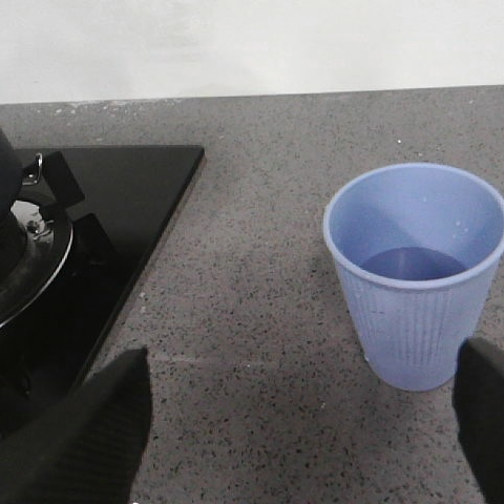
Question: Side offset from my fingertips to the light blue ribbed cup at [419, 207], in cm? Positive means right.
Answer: +6.1

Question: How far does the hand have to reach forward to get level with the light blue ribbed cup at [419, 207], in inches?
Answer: 6.2

